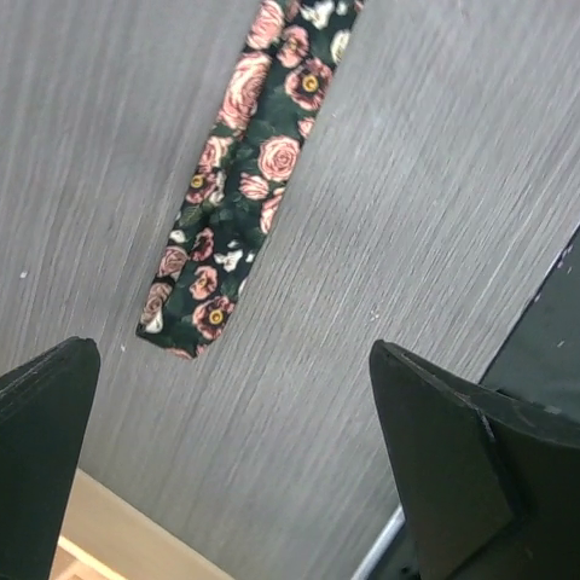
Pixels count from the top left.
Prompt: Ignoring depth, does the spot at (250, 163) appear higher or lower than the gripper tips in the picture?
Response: The spot at (250, 163) is higher in the picture.

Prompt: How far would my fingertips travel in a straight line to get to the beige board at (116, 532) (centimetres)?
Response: Distance is 22.4 cm.

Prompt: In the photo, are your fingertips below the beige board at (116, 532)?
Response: No.

